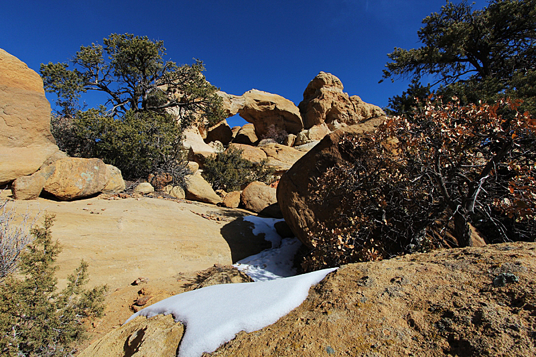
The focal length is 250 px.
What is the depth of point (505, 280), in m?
1.341
